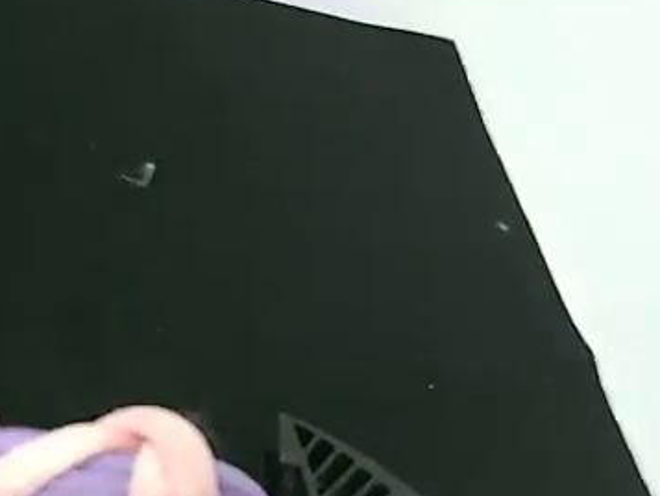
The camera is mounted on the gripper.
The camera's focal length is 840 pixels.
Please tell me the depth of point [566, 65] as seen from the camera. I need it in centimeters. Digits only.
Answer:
54.5
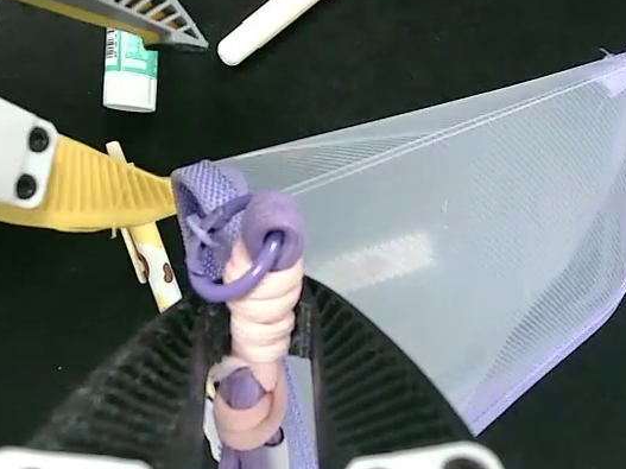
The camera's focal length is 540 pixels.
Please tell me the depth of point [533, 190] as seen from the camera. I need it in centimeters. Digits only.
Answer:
25.7
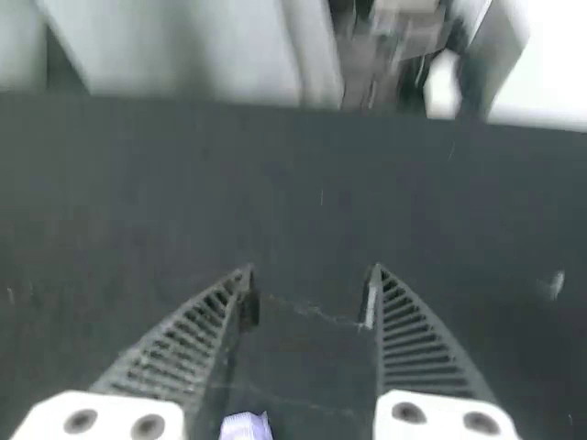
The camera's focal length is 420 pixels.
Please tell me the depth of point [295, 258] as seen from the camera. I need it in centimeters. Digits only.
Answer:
31.1
